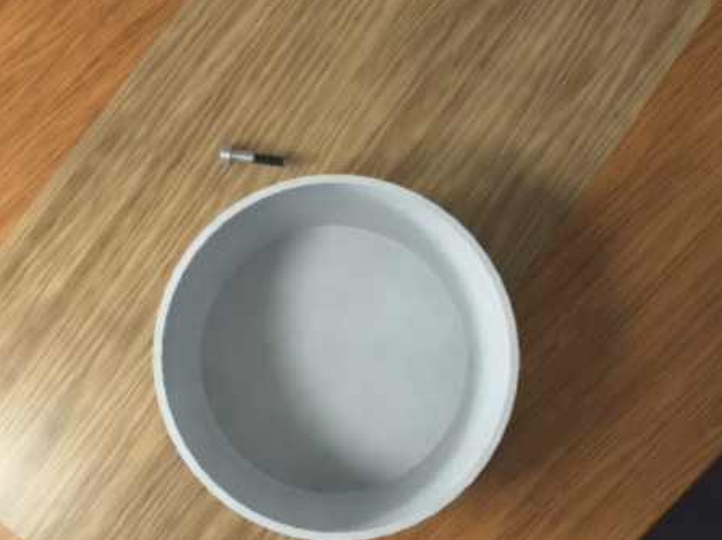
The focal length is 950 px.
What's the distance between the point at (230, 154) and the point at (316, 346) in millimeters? About 142 millimetres
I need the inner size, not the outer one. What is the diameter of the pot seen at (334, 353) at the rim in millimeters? About 193 millimetres
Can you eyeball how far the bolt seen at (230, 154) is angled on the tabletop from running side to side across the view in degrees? About 8 deg
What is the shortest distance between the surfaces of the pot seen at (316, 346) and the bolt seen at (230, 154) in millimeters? About 38 millimetres
